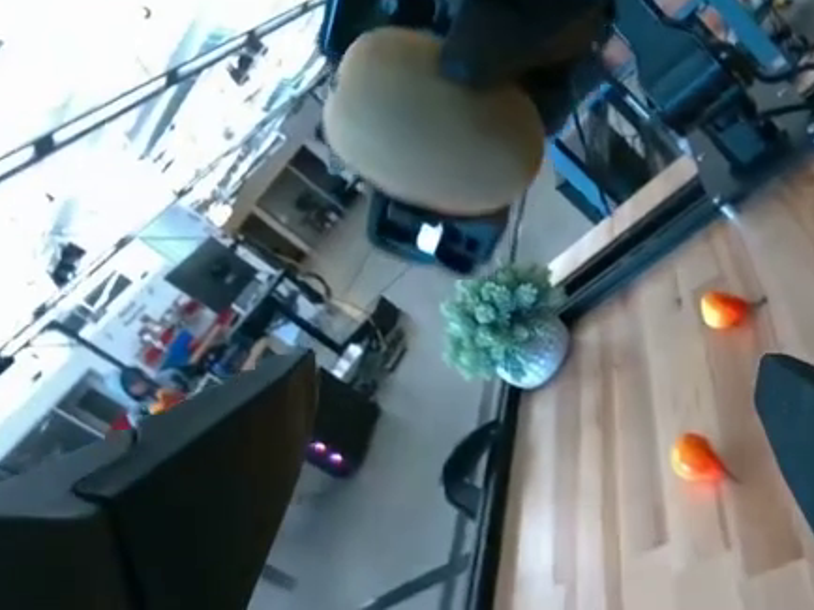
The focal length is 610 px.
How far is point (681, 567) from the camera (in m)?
0.401
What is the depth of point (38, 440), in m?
3.659
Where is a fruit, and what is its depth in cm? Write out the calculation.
Location: (723, 308)
Edge pixels: (700, 310), (749, 310)
Apparent span = 749 − 700 = 49 px
Actual span ≈ 3.9 cm
Depth = focal length × actual span / apparent span = 610 × 3.9 / 49 = 48.6 cm
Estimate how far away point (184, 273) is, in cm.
408.5
